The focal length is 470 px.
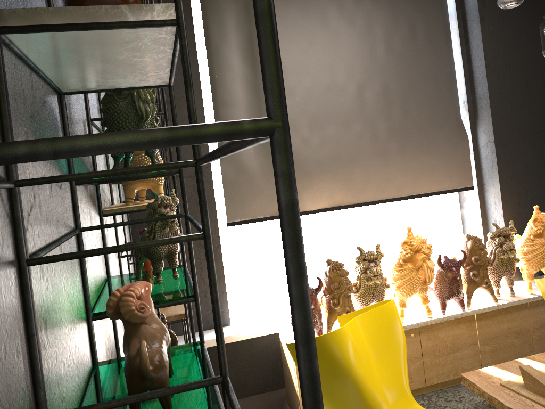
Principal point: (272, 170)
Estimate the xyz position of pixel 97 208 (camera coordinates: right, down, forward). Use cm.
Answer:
(-59, 13, 159)

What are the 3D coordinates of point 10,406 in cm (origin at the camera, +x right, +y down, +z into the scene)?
(-31, 28, 56)

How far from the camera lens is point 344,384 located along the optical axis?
7.36 feet

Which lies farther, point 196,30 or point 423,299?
point 196,30

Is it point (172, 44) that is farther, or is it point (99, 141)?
point (172, 44)

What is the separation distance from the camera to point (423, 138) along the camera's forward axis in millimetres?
3983

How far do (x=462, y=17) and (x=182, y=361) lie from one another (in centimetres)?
396

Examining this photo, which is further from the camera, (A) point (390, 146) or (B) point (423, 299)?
(A) point (390, 146)

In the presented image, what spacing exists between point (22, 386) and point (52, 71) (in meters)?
0.59

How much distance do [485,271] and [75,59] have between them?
324cm

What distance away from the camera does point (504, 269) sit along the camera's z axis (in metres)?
3.45

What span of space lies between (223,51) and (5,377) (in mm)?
3250

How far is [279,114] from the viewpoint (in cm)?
25

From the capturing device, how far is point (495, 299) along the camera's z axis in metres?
3.38

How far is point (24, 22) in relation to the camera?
692 mm

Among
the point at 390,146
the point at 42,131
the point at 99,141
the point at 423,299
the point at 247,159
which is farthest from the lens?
the point at 390,146

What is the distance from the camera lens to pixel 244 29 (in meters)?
3.65

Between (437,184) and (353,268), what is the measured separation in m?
1.02

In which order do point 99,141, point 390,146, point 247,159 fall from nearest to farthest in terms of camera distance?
point 99,141 → point 247,159 → point 390,146

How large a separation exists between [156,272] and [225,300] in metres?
2.25

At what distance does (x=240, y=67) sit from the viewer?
363 centimetres

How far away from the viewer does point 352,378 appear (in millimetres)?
2235

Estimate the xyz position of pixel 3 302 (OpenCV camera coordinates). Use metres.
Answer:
(-0.33, 0.16, 0.58)
